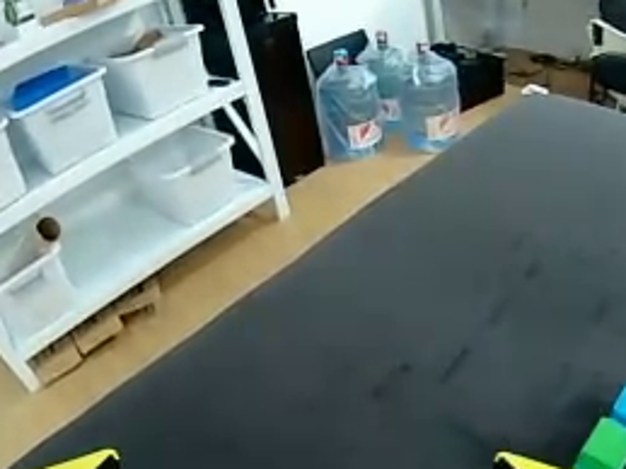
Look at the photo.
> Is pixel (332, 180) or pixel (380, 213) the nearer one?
pixel (380, 213)
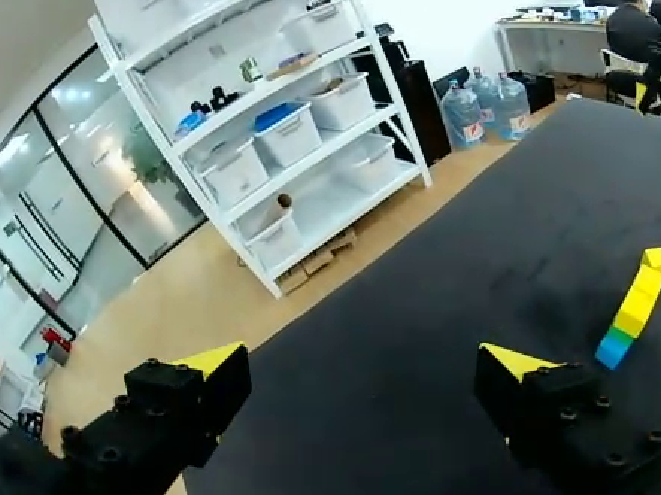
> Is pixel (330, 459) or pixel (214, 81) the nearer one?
pixel (330, 459)
